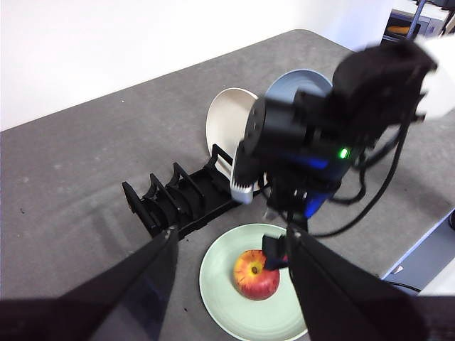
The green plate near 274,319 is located 16in from the end effector's fingertips.
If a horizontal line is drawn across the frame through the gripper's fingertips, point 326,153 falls above it.
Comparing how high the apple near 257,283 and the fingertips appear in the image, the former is lower.
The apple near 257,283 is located 15in from the end effector's fingertips.
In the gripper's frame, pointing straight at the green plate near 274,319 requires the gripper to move down.
